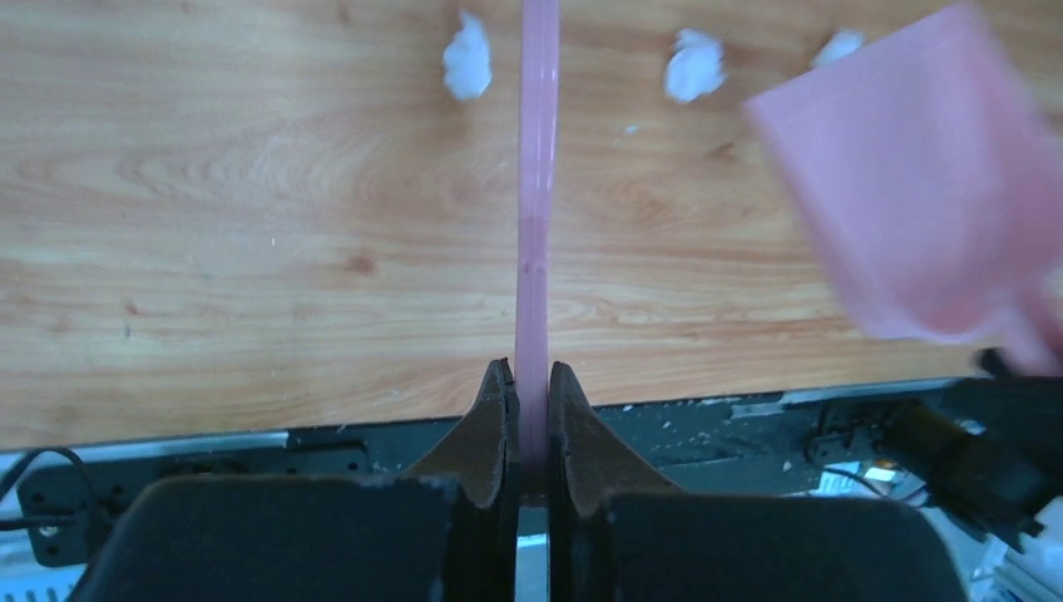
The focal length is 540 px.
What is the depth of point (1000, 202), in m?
0.242
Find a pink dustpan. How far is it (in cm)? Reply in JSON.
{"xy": [909, 141], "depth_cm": 22.7}
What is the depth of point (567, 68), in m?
0.337
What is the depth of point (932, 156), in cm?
23.2
